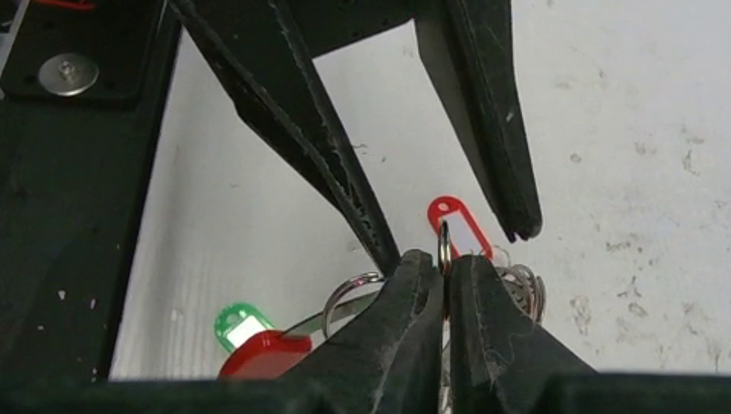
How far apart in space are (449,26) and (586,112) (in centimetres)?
29.4

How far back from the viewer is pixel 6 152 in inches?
14.37

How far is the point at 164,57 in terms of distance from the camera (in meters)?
0.405

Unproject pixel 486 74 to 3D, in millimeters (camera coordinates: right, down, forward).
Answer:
(27, -30, 145)

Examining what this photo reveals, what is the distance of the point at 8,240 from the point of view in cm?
34.1

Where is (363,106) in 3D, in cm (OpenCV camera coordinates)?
(0.0, -6.0, 40.0)

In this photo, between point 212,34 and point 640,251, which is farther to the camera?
point 640,251

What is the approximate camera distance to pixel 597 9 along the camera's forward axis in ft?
1.513

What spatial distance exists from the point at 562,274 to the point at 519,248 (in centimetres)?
2.7

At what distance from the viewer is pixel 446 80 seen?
0.543 ft

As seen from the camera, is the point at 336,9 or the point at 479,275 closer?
the point at 479,275

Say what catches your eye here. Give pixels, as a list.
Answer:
- small split ring [443, 240]

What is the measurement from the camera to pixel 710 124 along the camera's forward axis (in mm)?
413

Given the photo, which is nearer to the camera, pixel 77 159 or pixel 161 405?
pixel 161 405

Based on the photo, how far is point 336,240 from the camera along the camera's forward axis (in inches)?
13.91

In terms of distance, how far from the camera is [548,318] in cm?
33.7

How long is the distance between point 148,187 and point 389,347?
29.9cm

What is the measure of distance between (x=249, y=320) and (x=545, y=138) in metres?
0.203
